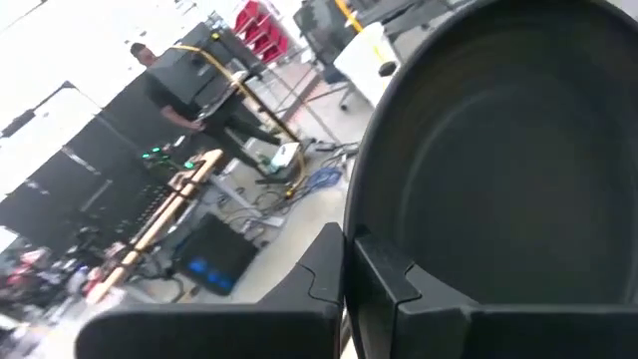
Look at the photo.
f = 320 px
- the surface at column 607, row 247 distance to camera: 0.14 metres
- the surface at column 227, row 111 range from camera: 2.79 metres
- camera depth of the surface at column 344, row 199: 2.48 metres
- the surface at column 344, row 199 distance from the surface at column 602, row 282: 2.34 metres
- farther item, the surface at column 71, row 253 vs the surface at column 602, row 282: The surface at column 71, row 253
